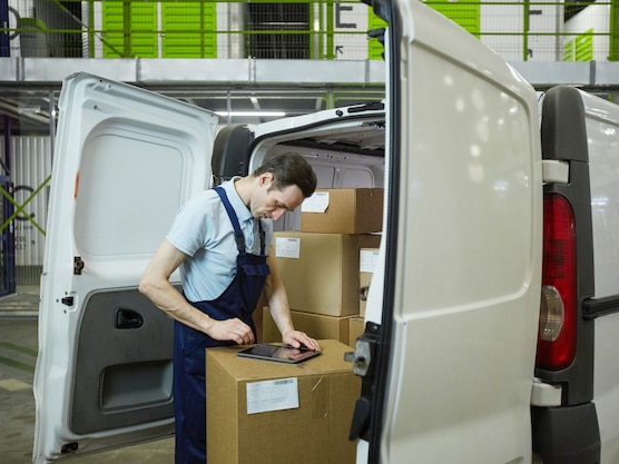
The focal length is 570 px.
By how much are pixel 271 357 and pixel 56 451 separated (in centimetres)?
106

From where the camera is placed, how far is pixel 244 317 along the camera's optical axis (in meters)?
2.43

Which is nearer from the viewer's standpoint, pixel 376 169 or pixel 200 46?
pixel 376 169

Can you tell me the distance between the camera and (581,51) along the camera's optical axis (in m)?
8.81

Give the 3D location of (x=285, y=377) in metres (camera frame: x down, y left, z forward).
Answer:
(0.47, 0.08, 1.81)

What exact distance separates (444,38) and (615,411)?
1304 millimetres

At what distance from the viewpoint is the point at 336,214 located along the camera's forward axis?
279cm

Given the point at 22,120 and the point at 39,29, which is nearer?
the point at 39,29

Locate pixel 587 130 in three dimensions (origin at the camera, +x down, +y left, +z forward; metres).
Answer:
(-0.30, -0.83, 1.69)

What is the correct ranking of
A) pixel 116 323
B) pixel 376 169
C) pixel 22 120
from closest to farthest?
1. pixel 116 323
2. pixel 376 169
3. pixel 22 120

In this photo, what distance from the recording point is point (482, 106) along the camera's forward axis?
1.45 meters

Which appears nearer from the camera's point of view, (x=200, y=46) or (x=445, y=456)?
(x=445, y=456)

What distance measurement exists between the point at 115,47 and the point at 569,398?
8.10 m

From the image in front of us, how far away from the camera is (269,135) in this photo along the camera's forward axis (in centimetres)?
272

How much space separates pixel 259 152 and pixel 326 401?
55.9 inches

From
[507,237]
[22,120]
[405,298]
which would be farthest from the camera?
[22,120]

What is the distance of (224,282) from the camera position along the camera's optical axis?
2.32m

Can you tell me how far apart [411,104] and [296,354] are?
1127mm

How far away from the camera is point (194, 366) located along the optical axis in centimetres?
227

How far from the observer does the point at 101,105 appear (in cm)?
234

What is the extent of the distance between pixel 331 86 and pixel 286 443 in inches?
241

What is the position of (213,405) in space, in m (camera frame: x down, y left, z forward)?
(0.62, 0.34, 2.02)

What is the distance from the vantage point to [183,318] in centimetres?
219
